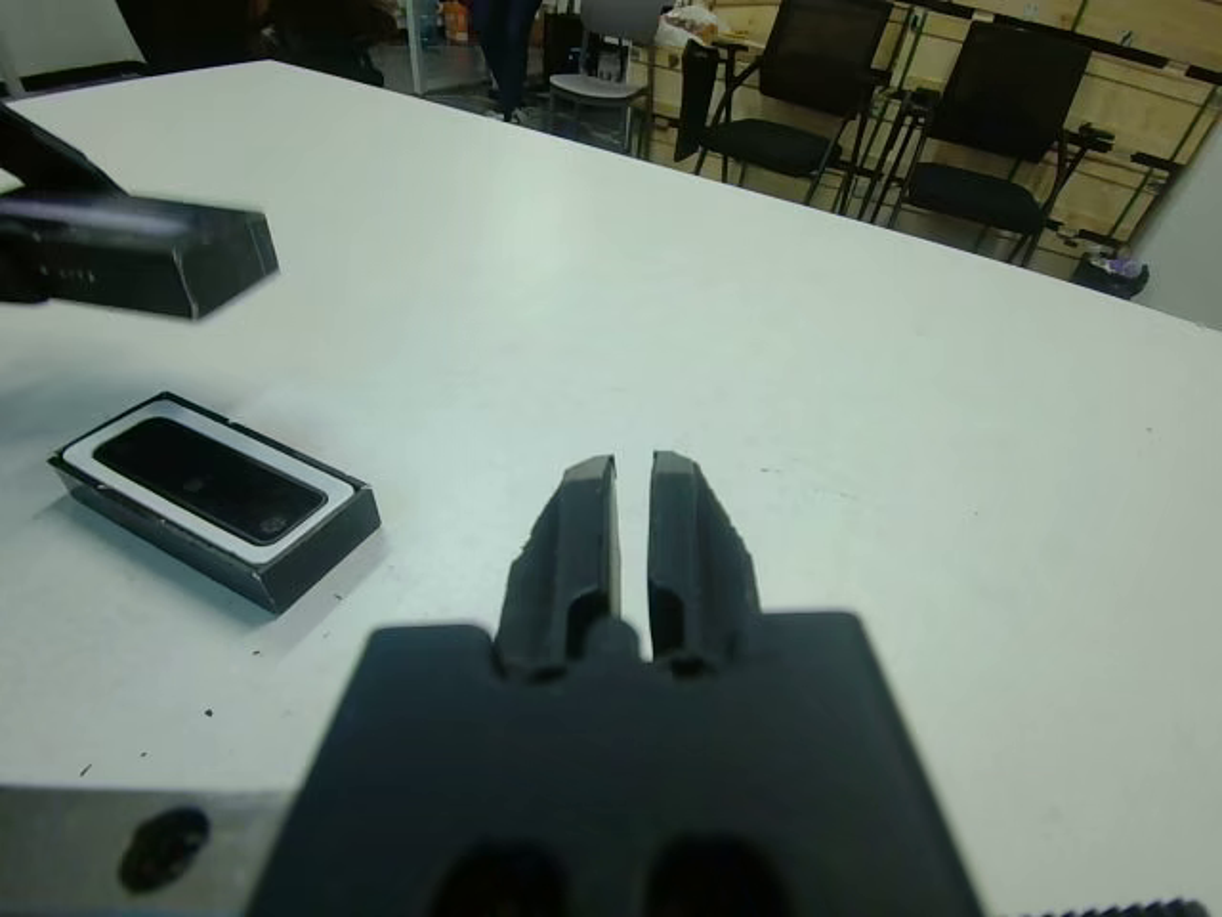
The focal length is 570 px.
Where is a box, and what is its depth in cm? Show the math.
Pixel: (289, 562)
Edge pixels: (176, 559), (249, 430)
Span in pixels = sqrt((249 - 176)^2 + (559 - 430)^2) = 148 px
Physical span: about 5.3 cm
Depth = focal length * physical span / span in pixels = 570 * 5.3 / 148 = 20.4 cm
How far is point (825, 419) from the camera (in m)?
0.316
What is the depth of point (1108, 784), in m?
0.186
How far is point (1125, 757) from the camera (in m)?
0.194
